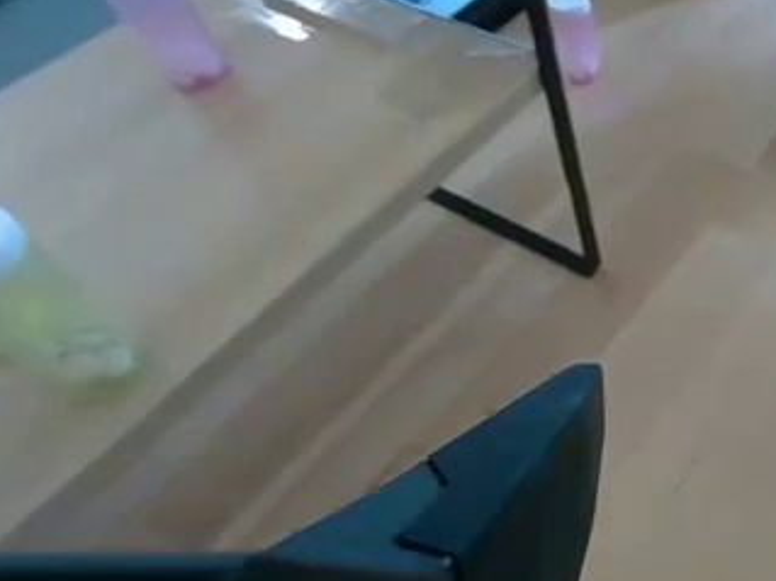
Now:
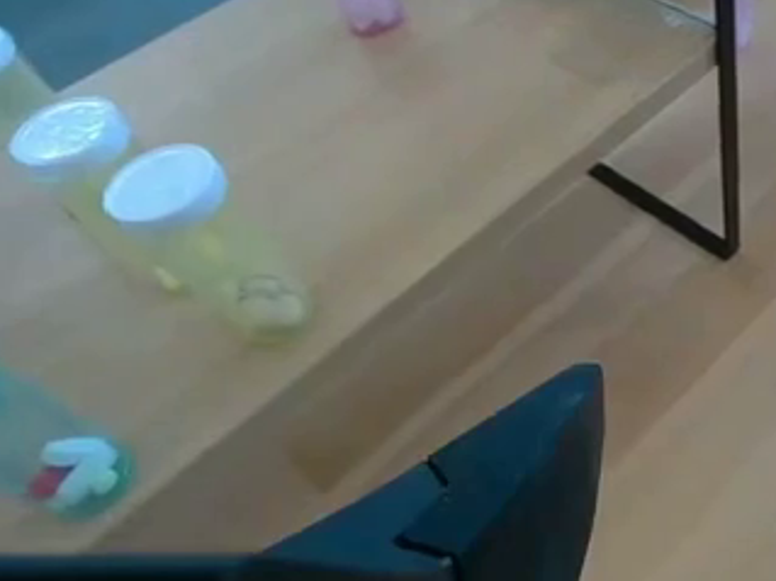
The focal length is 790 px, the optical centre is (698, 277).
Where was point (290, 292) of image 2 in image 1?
[118, 344]
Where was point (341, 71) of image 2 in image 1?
[167, 127]
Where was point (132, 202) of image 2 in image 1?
out of view
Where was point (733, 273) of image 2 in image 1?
[597, 289]
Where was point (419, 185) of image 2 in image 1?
[251, 229]
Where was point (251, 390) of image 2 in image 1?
[81, 446]
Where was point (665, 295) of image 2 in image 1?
[533, 318]
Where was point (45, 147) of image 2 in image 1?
out of view
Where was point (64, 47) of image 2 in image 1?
out of view
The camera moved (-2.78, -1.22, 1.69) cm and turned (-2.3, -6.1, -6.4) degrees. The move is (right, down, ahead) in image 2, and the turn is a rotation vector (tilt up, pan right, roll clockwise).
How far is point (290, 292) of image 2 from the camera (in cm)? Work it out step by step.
Same point in image 1: (118, 344)
Lens distortion: too large to triangulate
Depth ≈ 24.2 cm
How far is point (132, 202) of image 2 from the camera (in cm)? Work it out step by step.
Same point in image 1: out of view, so can't triangulate
Depth ≈ 19.4 cm
